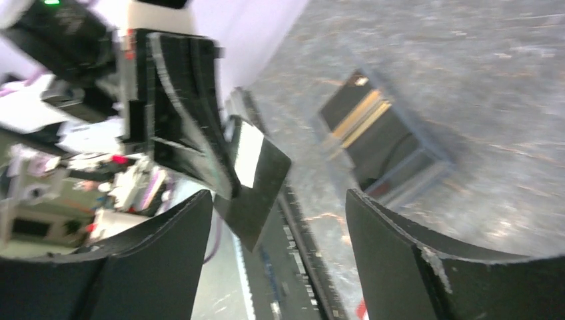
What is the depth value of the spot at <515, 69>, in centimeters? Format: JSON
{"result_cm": 25.9}
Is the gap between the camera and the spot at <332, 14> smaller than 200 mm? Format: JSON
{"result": false}
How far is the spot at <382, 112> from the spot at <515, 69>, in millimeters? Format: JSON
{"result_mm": 135}
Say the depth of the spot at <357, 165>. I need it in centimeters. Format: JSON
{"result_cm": 36.6}
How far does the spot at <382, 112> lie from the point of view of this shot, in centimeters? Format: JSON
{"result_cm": 36.2}
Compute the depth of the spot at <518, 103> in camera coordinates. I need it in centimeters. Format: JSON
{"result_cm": 24.8}
